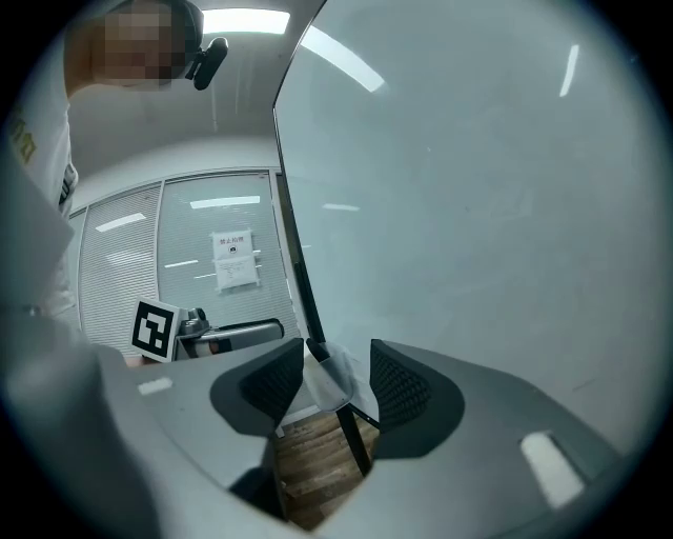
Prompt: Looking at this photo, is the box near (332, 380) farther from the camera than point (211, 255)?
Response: no

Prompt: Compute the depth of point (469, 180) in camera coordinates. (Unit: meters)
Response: 0.079 m

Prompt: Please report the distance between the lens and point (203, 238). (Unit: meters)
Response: 1.070 m

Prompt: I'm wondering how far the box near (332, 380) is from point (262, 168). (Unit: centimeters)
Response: 181.8 cm

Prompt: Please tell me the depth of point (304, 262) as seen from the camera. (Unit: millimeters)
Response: 318 mm

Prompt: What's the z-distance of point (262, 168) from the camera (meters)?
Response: 1.381 m

